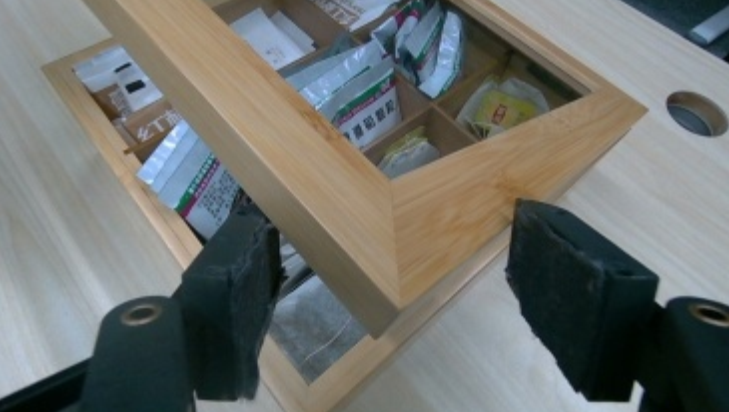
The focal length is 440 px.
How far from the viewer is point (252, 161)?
0.310ft

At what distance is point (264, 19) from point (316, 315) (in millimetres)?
198

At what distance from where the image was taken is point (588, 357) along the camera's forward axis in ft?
0.24

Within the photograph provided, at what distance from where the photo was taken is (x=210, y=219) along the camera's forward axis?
20.4 centimetres

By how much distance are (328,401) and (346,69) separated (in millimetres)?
160

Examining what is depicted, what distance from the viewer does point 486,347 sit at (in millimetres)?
248

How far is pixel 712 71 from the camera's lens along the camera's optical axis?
390 mm

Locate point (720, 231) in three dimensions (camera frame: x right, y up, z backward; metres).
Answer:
(0.246, -0.017, -0.303)

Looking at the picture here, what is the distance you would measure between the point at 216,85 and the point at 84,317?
197 millimetres

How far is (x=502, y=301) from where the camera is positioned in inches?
10.35

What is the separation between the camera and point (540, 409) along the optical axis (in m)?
0.23

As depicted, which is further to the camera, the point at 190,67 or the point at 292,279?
the point at 292,279

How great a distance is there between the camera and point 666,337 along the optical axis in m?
0.07

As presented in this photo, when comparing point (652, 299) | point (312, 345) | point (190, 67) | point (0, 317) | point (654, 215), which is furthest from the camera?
point (654, 215)

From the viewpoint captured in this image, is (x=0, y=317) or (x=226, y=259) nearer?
(x=226, y=259)

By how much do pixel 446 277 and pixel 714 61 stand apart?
0.45 meters

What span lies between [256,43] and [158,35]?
0.17 meters

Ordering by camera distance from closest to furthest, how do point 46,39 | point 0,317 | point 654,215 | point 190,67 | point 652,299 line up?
1. point 652,299
2. point 190,67
3. point 0,317
4. point 654,215
5. point 46,39

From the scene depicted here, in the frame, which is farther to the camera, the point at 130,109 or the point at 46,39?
the point at 46,39

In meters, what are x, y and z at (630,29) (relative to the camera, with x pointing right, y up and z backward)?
(0.252, 0.168, -0.410)

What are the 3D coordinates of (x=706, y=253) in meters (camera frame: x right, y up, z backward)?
(0.228, -0.031, -0.293)

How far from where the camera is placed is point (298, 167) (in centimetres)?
9.4
